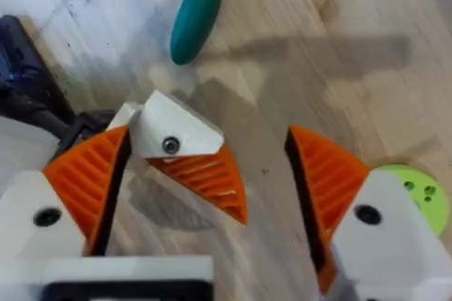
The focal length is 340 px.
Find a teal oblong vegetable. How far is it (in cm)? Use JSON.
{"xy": [200, 5], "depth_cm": 31.5}
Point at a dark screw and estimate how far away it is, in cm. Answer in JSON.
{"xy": [46, 217], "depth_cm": 11.8}
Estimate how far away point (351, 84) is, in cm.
33.3
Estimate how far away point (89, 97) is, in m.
0.392
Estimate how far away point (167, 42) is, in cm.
36.1
